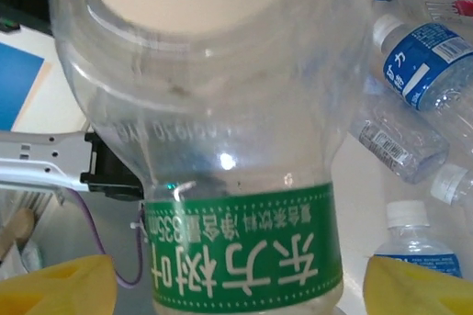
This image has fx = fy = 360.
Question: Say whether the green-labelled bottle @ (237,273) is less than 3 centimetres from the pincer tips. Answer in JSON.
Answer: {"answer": true}

